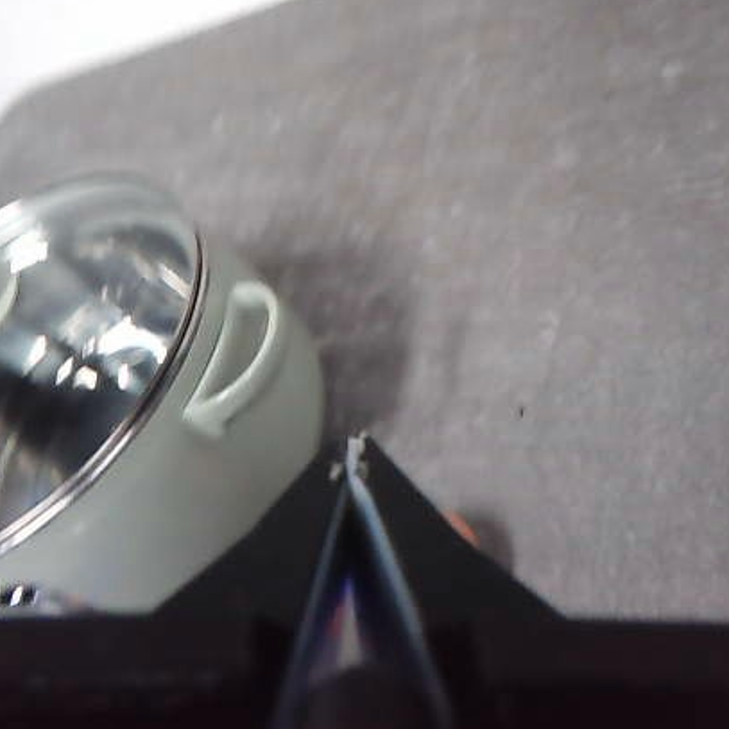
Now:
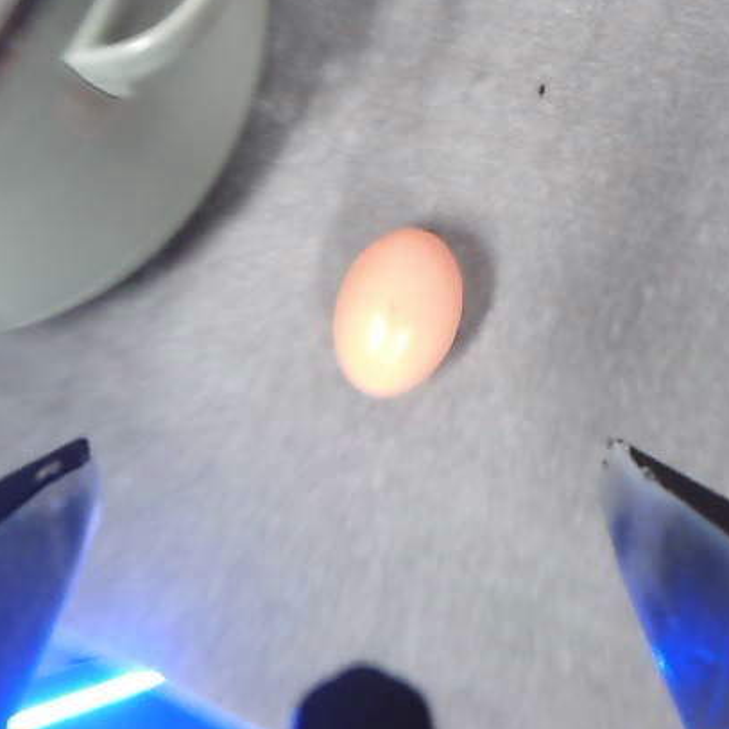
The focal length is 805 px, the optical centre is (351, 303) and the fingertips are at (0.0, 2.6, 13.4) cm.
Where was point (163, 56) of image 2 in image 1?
[241, 398]
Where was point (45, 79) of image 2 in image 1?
[169, 428]
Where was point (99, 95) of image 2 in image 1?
[202, 437]
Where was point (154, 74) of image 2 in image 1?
[237, 414]
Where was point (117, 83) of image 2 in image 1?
[212, 425]
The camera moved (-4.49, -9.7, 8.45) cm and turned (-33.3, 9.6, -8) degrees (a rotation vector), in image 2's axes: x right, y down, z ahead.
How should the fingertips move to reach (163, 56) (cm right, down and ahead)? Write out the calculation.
In image 1: (241, 398)
Lens distortion: small
Without the rotation = (241, 398) rotated by (33.3, -9.6, 8) degrees = (96, -137)
Disparity in y = -137 − 56 = -193 px
Pixels from centre = -137 − 303 = -440 px
Depth = (focal length × move down − pixels from centre × move ahead) ÷ disparity = (805 × (-9.7) − (-440) × 8.45) ÷ (-193) = (-7808.5 − (-3718)) ÷ (-193) = -4090.5 ÷ (-193) = 21.2 cm
Right of the camera = (x − centre x) × depth ÷ focal length = (163 − 351) × 21.2 ÷ 805 = -5.0 cm
Down from the camera = (y − centre y) × depth ÷ focal length = (56 − 303) × 21.2 ÷ 805 = -6.5 cm
From the fingertips = (right, down, depth) − fingertips = (-5.0, -6.5, 21.2) − (0.0, 2.6, 13.4) = (-5.0, -9.1, 7.8) cm
Between the fingers? no
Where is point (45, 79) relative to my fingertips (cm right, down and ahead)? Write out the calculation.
In image 1: (169, 428)
Lens distortion: small
Without the rotation = (169, 428) rotated by (33.3, -9.6, 8) degrees = (9, -114)
Disparity in y = -114 − 79 = -193 px
Pixels from centre = -114 − 303 = -417 px
Depth = (focal length × move down − pixels from centre × move ahead) ÷ disparity = (805 × (-9.7) − (-417) × 8.45) ÷ (-193) = (-7808.5 − (-3523.65)) ÷ (-193) = -4284.85 ÷ (-193) = 22.2 cm
Right of the camera = (x − centre x) × depth ÷ focal length = (45 − 351) × 22.2 ÷ 805 = -8.4 cm
Down from the camera = (y − centre y) × depth ÷ focal length = (79 − 303) × 22.2 ÷ 805 = -6.2 cm
From the fingertips = (right, down, depth) − fingertips = (-8.4, -6.2, 22.2) − (0.0, 2.6, 13.4) = (-8.4, -8.8, 8.8) cm
Between the fingers? no
